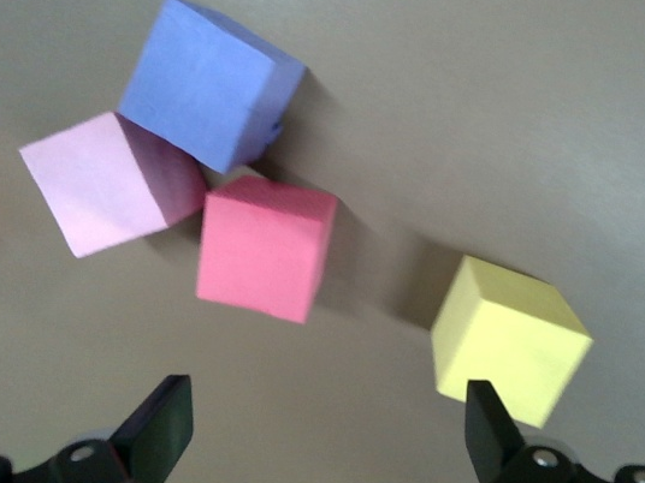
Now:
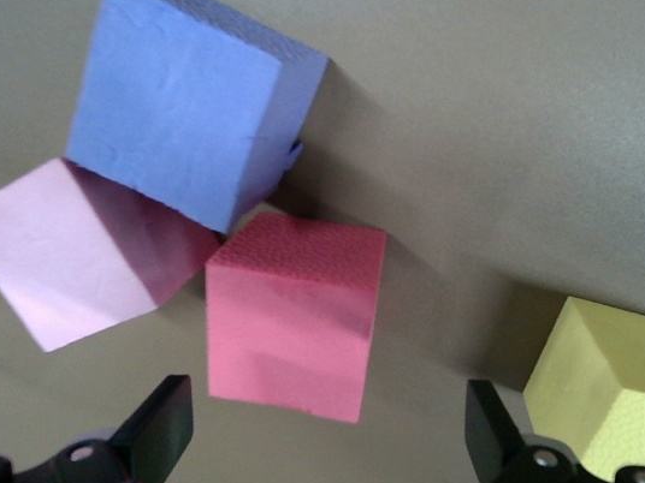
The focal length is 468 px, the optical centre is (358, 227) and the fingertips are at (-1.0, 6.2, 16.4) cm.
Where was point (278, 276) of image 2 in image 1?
[257, 207]
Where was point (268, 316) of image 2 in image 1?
[247, 236]
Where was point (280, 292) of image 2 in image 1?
[257, 218]
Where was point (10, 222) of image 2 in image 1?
[66, 155]
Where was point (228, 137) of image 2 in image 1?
[233, 107]
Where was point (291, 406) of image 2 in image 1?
[255, 308]
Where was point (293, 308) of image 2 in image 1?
[265, 231]
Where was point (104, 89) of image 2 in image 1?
[152, 67]
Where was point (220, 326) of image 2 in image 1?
[212, 242]
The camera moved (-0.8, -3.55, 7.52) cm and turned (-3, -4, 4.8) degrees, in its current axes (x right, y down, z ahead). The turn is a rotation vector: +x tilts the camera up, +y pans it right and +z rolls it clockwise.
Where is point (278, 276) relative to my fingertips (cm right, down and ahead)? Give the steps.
In image 1: (257, 207)
Lens distortion: small
Without the rotation = (257, 207) rotated by (3, 4, -4.8) degrees = (288, 190)
Shift in y = 190 - 276 = -86 px
Pixels from centre = 190 - 227 = -37 px
Depth = (focal length · move down - pixels from centre · move ahead) / shift = (468 · (-3.55) - (-37) · 7.52) / (-86) = (-1661.4 - (-278.24)) / (-86) = -1383.16 / (-86) = 16.1 cm
Right of the camera = (x - centre x) · depth / focal length = (278 - 358) · 16.1 / 468 = -2.8 cm
Down from the camera = (y - centre y) · depth / focal length = (276 - 227) · 16.1 / 468 = 1.7 cm
Offset = (right, down, depth) - fingertips = (-2.8, 1.7, 16.1) - (-1.0, 6.2, 16.4) = (-1.8, -4.5, -0.3) cm
Would the fingertips close on that exact spot? no
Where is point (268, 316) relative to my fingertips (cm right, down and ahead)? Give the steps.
In image 1: (247, 236)
Lens distortion: small
Without the rotation = (247, 236) rotated by (3, 4, -4.8) degrees = (281, 219)
Shift in y = 219 - 316 = -97 px
Pixels from centre = 219 - 227 = -8 px
Depth = (focal length · move down - pixels from centre · move ahead) / shift = (468 · (-3.55) - (-8) · 7.52) / (-97) = (-1661.4 - (-60.16)) / (-97) = -1601.24 / (-97) = 16.5 cm
Right of the camera = (x - centre x) · depth / focal length = (268 - 358) · 16.5 / 468 = -3.2 cm
Down from the camera = (y - centre y) · depth / focal length = (316 - 227) · 16.5 / 468 = 3.1 cm
Offset = (right, down, depth) - fingertips = (-3.2, 3.1, 16.5) - (-1.0, 6.2, 16.4) = (-2.2, -3.1, 0.1) cm
Would the fingertips close on that exact spot? no
